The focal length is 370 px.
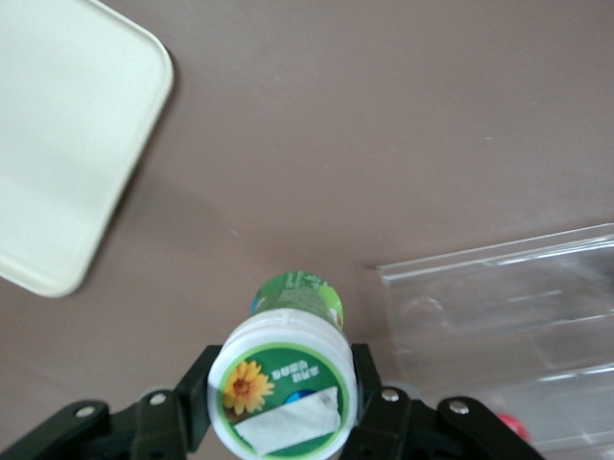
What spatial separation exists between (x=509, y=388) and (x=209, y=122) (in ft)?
1.35

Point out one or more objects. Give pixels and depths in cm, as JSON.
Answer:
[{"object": "gum", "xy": [285, 384], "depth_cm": 12.8}]

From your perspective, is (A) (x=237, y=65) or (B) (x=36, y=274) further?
(B) (x=36, y=274)

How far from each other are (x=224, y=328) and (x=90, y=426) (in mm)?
292

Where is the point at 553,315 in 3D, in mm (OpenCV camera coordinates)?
(247, 87, 375)

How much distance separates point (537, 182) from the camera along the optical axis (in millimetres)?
345

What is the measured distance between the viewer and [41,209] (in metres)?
0.35

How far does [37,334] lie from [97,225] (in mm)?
142

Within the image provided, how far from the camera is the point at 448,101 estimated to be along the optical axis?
328 millimetres

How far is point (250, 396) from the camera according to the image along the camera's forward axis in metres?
0.13

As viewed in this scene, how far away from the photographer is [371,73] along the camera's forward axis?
32.3cm

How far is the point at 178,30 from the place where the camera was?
1.031 ft

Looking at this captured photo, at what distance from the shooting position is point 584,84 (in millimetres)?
325

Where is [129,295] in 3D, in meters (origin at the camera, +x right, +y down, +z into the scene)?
(-0.184, 0.066, 0.370)

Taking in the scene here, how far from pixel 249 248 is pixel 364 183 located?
0.13 metres

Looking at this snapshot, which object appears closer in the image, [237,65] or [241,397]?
[241,397]

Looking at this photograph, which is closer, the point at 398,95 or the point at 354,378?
the point at 354,378

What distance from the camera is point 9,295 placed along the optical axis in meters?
0.37
